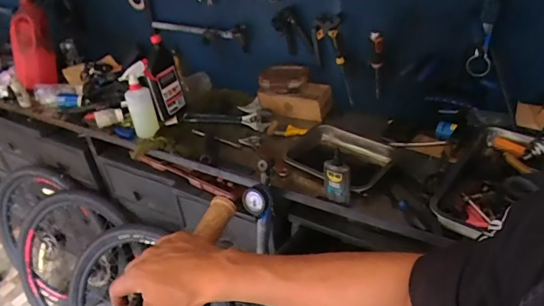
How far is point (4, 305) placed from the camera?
6.103 ft

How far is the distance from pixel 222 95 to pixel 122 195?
499mm

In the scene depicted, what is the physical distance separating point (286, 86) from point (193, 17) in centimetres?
44.8

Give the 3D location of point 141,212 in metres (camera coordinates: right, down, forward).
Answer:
(-0.453, 0.207, 1.430)

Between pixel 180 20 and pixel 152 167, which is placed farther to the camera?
pixel 180 20

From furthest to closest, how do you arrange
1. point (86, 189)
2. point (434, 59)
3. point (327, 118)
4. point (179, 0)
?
point (86, 189) > point (179, 0) > point (327, 118) > point (434, 59)

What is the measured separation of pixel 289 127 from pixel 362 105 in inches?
9.12

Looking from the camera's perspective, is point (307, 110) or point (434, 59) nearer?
point (434, 59)

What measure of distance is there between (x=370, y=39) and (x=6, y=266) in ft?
6.782

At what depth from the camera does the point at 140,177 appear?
4.378 feet

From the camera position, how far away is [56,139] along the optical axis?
4.916ft

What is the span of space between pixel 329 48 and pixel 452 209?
597 mm

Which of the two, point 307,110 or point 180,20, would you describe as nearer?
point 307,110

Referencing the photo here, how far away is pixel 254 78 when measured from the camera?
4.575 ft

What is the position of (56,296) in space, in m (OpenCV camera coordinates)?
(-0.950, 0.633, 1.814)

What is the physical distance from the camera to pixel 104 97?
1438mm

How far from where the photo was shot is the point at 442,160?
1.007m

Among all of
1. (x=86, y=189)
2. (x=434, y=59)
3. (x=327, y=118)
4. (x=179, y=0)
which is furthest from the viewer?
(x=86, y=189)

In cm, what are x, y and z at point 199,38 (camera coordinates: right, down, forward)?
(-24.1, -38.0, 136.4)

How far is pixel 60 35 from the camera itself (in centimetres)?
173.0

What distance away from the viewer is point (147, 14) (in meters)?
1.461

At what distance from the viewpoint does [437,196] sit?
2.398 feet

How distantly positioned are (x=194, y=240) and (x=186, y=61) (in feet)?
3.632
